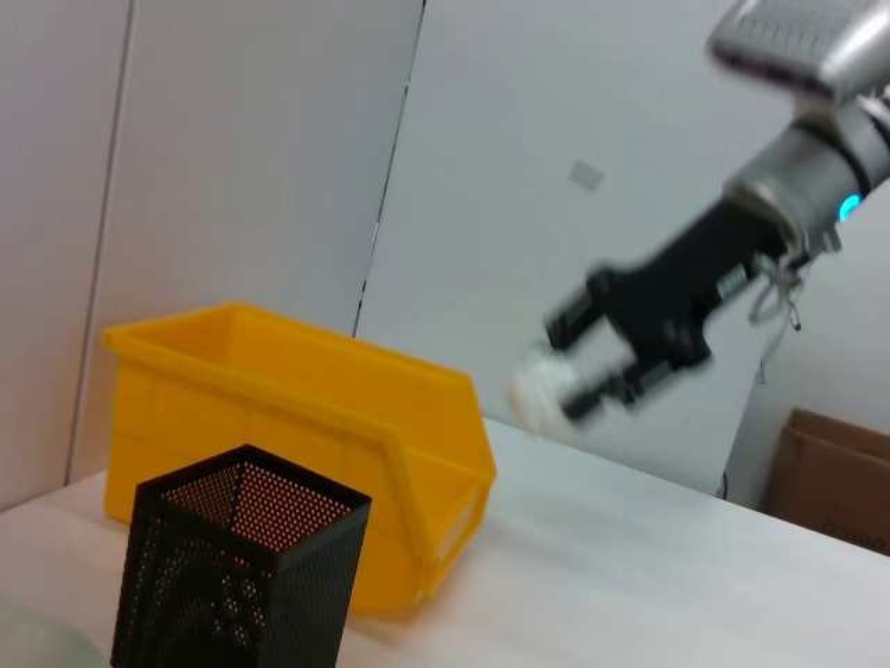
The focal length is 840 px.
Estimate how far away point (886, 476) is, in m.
2.419
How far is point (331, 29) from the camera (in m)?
0.691
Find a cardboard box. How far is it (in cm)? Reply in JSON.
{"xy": [840, 480], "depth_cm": 245.5}
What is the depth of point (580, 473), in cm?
78.3
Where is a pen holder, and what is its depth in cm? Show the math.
Position in the image: (237, 571)
Edge pixels: (126, 548), (353, 582)
Size in the image = √((353 − 126)² + (582 − 548)²) = 230 px
Real size ≈ 9.5 cm
Depth = focal length × real size / size in the image = 840 × 9.5 / 230 = 34.7 cm
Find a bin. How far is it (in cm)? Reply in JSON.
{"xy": [292, 416], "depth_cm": 45.4}
